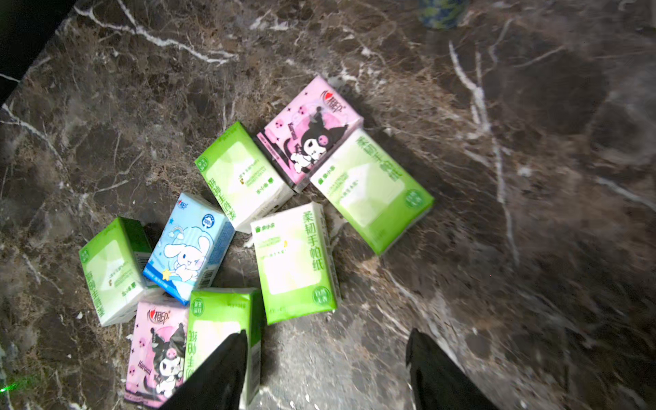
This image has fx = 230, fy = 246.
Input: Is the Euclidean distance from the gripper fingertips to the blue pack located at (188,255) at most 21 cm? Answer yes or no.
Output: Yes.
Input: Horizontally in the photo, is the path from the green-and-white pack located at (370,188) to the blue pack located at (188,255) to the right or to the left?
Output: Left.
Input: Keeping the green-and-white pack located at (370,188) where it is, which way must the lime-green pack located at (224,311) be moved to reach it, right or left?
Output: Right.
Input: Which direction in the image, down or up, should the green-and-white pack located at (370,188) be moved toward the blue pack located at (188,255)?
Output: Down.
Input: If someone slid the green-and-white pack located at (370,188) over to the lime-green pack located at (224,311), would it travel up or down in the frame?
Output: Down.
